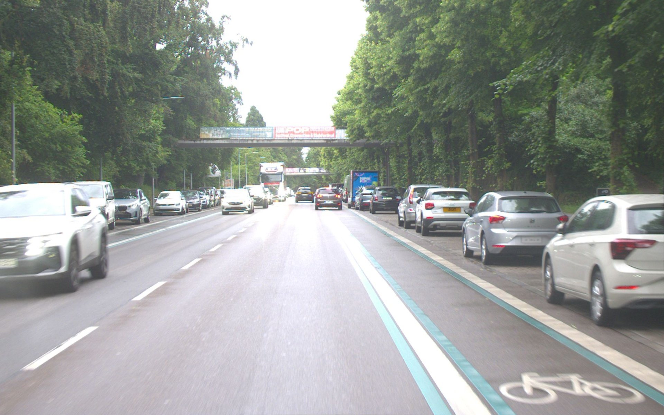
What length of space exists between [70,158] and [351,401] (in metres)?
47.2

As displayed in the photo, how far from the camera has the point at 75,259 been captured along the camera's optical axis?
17.5 metres

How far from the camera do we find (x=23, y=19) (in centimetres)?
3759

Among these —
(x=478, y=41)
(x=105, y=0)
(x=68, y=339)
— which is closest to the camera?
(x=68, y=339)

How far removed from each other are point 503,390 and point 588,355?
2204mm

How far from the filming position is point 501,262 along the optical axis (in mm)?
23239

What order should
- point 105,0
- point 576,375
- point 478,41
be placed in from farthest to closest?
point 105,0, point 478,41, point 576,375

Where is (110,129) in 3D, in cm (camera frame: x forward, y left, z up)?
(6291, 1164, 391)

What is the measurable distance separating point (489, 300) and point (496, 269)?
19.0 feet

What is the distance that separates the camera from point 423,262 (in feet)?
76.6

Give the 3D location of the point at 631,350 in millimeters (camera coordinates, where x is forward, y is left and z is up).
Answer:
(11371, -2898, -1400)

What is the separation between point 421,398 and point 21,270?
402 inches

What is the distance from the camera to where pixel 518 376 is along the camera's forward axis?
9472mm

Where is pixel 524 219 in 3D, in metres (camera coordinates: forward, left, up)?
(22.68, -3.72, -0.30)

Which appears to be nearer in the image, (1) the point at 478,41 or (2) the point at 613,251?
(2) the point at 613,251

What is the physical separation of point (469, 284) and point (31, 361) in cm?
914

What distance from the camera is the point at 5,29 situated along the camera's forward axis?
37.2 meters

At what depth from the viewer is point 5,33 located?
34689 mm

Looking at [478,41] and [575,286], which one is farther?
[478,41]

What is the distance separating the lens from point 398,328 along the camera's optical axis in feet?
41.3

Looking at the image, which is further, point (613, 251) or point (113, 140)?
point (113, 140)

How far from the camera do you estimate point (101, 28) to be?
36.4m

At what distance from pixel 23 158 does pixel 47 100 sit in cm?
795
